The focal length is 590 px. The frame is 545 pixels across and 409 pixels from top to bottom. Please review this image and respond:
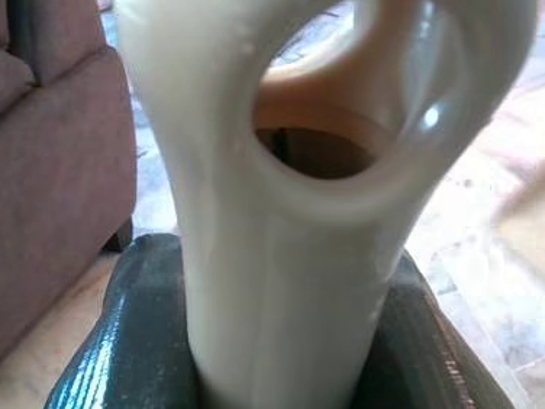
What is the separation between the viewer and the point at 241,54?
2.60 inches

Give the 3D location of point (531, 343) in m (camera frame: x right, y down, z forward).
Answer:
(0.444, 0.240, 1.055)

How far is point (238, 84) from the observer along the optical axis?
0.067 meters

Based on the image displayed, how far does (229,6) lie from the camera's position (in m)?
0.063

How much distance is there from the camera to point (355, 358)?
0.212ft

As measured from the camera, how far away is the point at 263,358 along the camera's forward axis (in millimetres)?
62

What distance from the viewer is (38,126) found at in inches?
36.87

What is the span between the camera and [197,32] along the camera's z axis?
2.58 inches

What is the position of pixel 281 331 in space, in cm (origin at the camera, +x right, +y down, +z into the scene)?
(0.1, 1.3, 6.0)

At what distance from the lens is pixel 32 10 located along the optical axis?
3.058 ft

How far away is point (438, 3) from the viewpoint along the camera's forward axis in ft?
0.228

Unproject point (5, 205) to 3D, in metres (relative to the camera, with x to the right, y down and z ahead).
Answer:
(-0.419, 0.001, 0.893)
